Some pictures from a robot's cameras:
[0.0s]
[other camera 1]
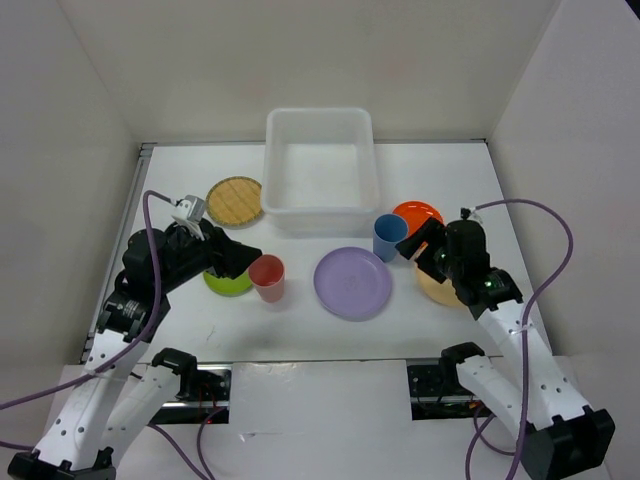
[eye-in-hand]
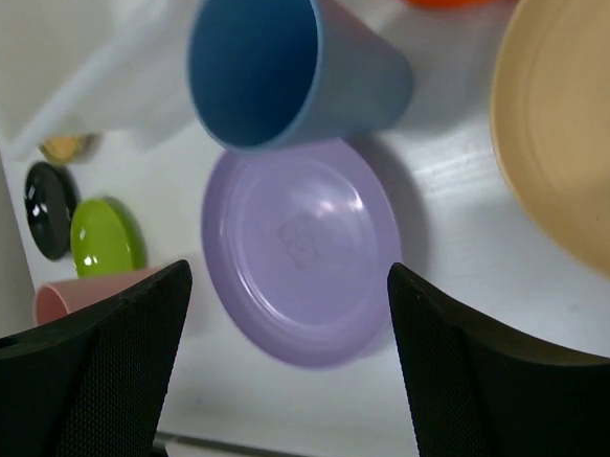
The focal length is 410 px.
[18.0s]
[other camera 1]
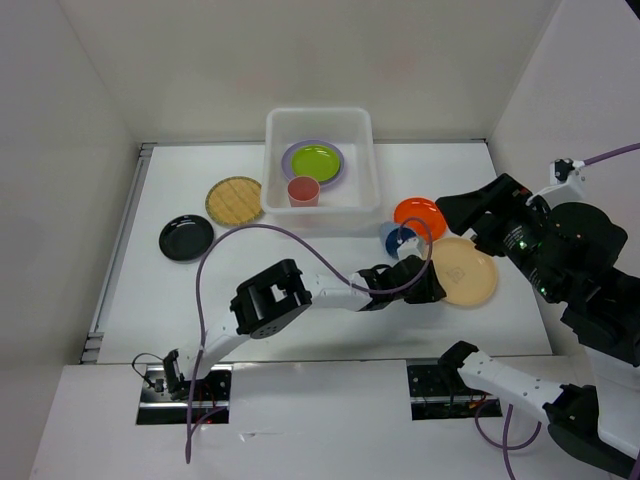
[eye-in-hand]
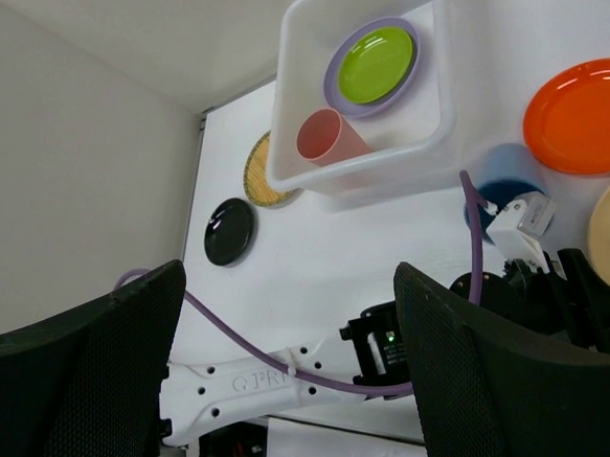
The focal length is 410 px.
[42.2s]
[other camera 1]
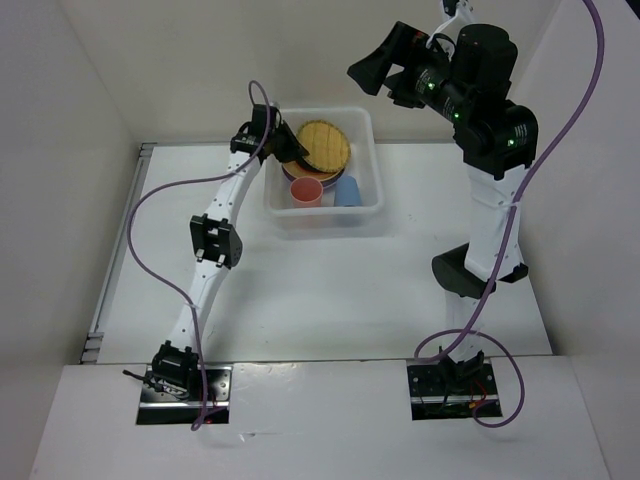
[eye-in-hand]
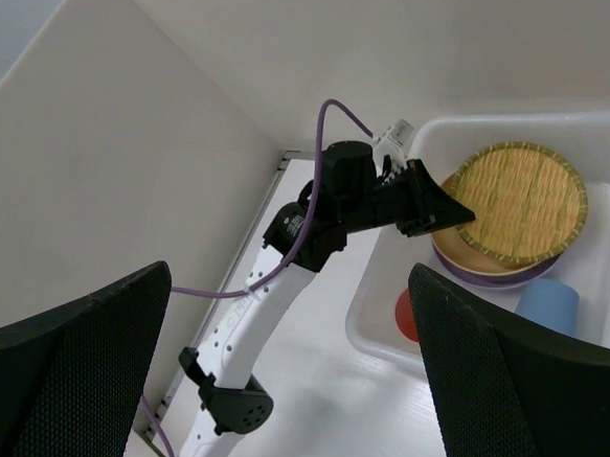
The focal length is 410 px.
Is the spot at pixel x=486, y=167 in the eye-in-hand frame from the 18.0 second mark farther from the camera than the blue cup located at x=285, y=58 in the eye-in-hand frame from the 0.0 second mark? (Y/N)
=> Y
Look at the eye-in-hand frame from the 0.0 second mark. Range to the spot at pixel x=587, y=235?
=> 21.6 centimeters
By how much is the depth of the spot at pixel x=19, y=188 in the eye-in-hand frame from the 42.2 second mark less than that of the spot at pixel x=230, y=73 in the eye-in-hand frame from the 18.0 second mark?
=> 31.8 centimeters
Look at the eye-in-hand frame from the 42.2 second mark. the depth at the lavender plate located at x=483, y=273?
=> 58.6 centimeters
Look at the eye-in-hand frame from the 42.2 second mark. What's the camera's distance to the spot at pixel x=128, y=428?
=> 11.7 centimeters
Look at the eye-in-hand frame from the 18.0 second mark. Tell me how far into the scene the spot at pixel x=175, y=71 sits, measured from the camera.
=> 97.5 centimeters
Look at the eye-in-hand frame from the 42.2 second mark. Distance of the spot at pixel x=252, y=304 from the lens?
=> 49.7 centimeters
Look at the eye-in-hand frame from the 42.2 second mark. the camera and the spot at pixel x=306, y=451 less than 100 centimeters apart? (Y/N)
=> Y
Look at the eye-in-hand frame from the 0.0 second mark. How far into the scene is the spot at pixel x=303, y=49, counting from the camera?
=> 25.4 centimeters
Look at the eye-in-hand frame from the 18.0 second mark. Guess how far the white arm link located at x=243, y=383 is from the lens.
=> 35.8 centimeters
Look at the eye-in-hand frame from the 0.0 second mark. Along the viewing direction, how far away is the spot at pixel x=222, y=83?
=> 22.0 centimeters
